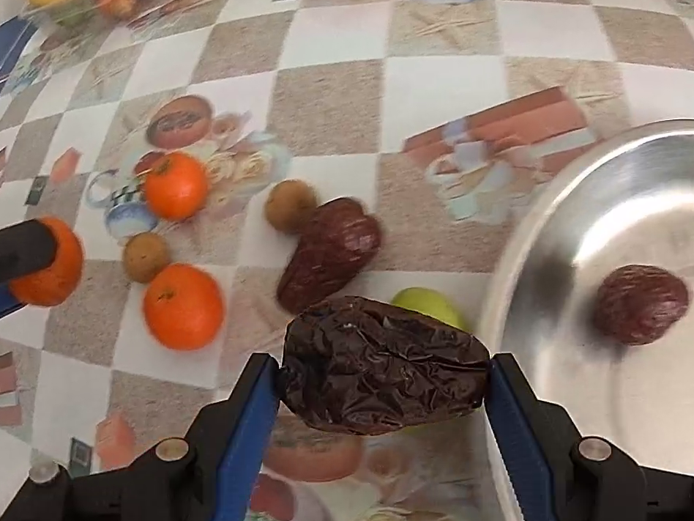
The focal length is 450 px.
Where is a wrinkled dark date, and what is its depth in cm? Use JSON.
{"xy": [365, 367], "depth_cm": 10.3}
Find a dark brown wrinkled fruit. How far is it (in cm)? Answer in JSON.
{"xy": [642, 301], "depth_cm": 14.7}
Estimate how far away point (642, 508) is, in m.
0.055
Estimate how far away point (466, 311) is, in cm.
18.6
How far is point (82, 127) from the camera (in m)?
0.278
